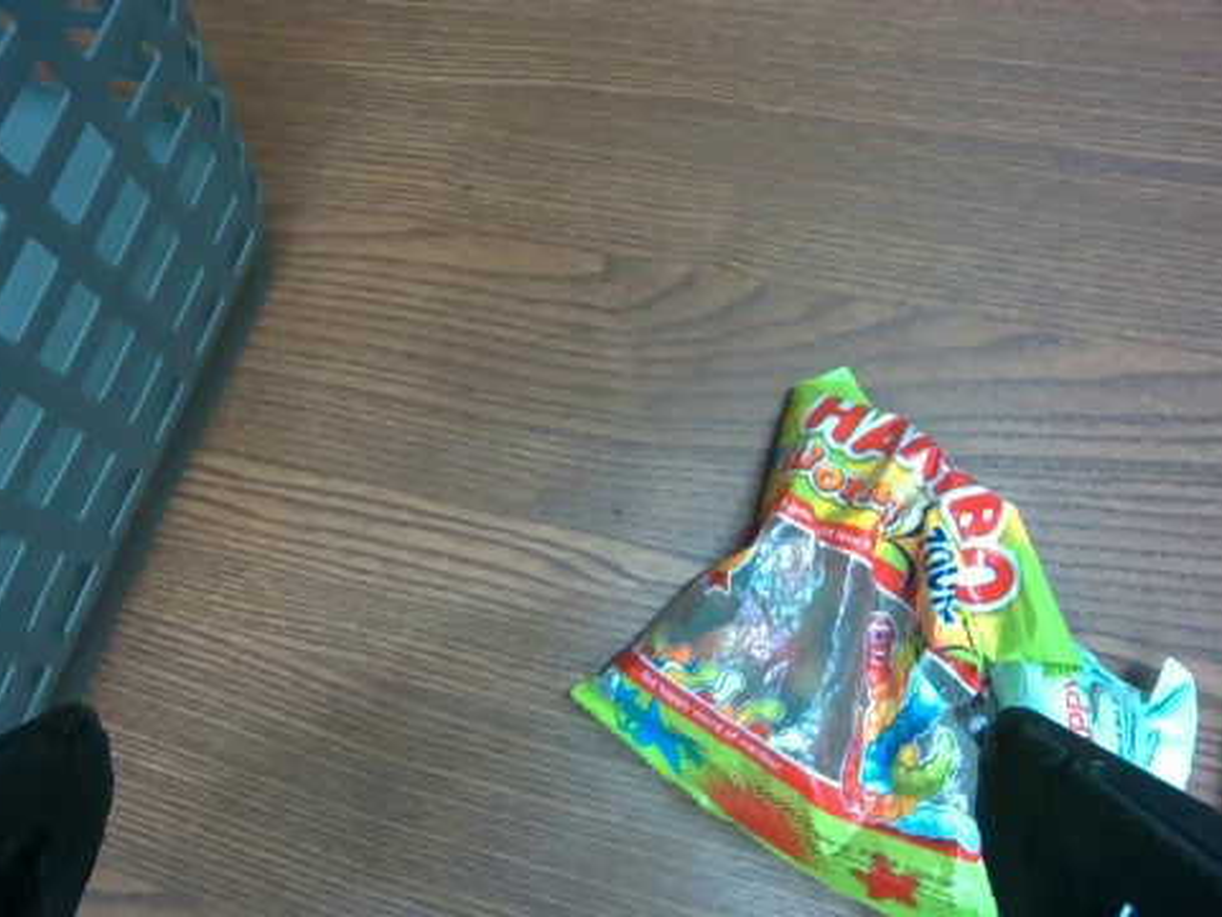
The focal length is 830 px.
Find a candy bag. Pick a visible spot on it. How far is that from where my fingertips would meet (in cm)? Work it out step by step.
Where the fingertips would meet: pixel (526, 754), depth ≈ 9.5 cm
Candy bag: pixel (793, 691), depth ≈ 26.7 cm
Forward = object depth − fingertip depth = 26.7 − 9.5 = 17.2 cm
Right of the fingertips ≈ 8.4 cm
Down from the fingertips ≈ 4.1 cm
Total distance = √(forward² + right² + down²) = √(17.2² + 8.4² + 4.1²) = 19.6 cm
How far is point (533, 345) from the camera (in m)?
0.352
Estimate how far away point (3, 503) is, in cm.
23.1
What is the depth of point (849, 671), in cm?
26.5
